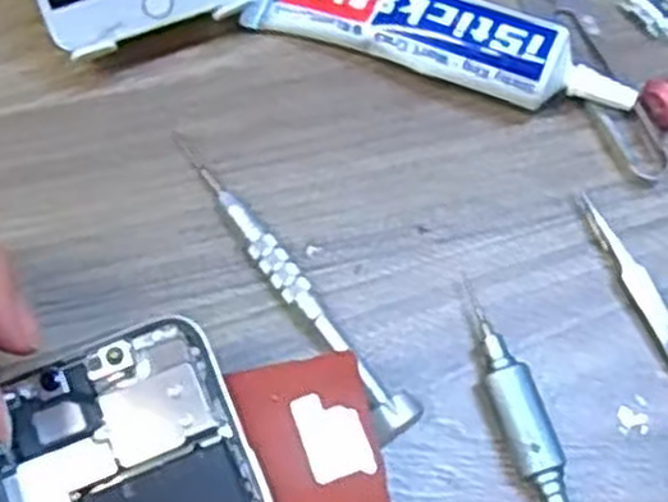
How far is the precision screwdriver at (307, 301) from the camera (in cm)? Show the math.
Edges: (183, 142), (398, 438)
Actual size across the view: about 12.1 cm
Size in pixels = sqrt((398 - 183)^2 + (438 - 142)^2) = 366 px
Focal length: about 1000 px
Depth = focal length * actual size / size in pixels = 1000 * 12.1 / 366 = 33.1 cm
